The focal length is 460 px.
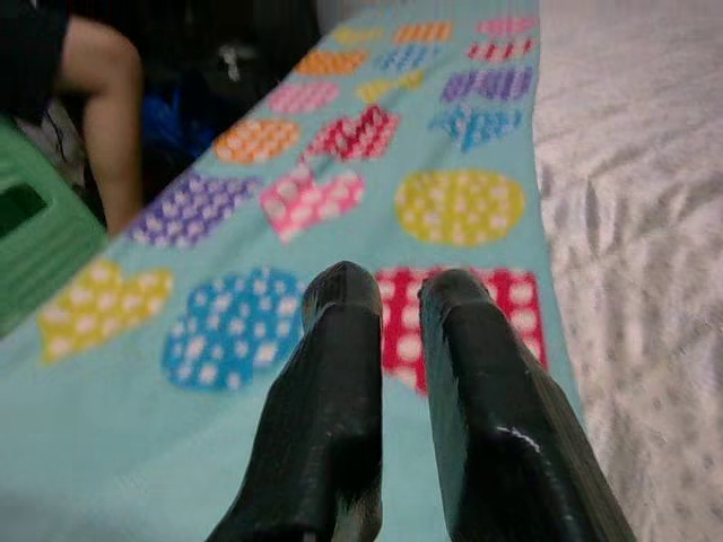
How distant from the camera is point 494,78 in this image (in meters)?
0.74

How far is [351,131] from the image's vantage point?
2.163ft

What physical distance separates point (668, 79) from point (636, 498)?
24.99 inches

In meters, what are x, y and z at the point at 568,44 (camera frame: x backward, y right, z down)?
(-0.836, 0.376, -0.407)

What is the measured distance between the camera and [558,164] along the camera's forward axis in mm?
520

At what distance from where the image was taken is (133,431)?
32.2cm

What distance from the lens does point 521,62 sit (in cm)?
79.1

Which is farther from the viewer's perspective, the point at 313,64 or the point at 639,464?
the point at 313,64

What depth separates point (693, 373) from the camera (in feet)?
0.98

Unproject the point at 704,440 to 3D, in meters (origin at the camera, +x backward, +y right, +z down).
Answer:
(-0.263, 0.195, 0.098)

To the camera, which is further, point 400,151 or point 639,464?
point 400,151

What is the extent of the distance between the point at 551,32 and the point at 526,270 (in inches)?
28.78

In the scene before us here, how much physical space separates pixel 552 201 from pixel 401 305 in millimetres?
209

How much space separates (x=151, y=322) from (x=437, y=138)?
1.334 feet

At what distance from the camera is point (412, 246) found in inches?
17.09

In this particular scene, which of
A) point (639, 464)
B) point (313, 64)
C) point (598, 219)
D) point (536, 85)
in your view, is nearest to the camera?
point (639, 464)

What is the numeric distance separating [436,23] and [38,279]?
1.02 m

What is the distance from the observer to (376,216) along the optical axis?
0.48m

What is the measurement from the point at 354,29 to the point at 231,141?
1.952 ft

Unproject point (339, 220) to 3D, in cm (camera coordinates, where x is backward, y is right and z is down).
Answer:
(-48.8, -2.4, -5.0)

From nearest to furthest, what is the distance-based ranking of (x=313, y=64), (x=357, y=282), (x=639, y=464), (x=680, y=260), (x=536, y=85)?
(x=357, y=282) < (x=639, y=464) < (x=680, y=260) < (x=536, y=85) < (x=313, y=64)

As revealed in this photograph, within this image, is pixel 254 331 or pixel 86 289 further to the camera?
pixel 86 289

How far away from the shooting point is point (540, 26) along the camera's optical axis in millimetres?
942
